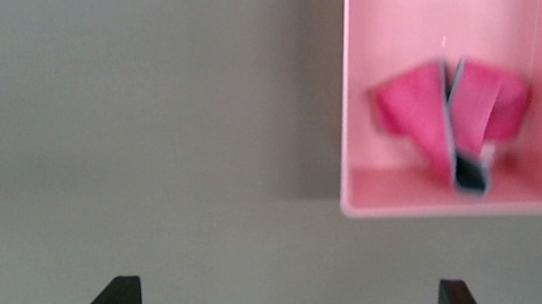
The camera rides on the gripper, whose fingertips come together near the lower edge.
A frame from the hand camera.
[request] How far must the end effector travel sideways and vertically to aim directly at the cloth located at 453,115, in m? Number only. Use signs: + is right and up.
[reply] [0.152, 0.006]
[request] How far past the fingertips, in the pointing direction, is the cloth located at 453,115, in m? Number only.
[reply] 0.393
